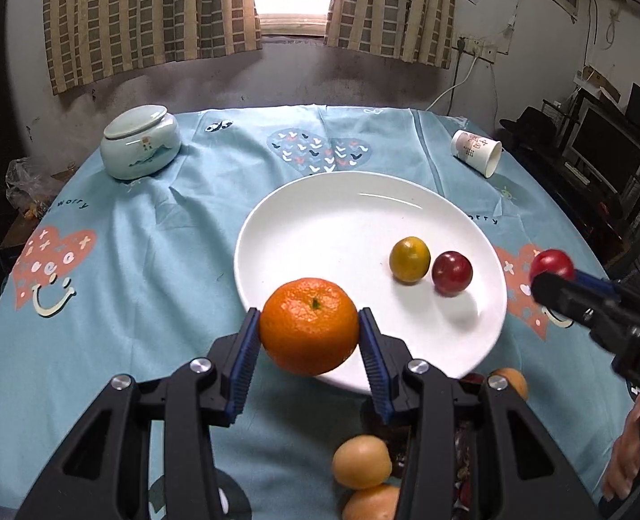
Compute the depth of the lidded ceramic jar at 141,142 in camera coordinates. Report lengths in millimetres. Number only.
297
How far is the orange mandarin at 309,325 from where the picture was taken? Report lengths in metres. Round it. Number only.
0.10
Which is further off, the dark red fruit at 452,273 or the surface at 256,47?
surface at 256,47
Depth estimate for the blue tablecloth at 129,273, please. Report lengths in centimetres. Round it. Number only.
23
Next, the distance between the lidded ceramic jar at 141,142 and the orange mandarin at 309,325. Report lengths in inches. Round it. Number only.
14
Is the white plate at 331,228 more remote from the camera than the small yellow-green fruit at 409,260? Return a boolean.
true
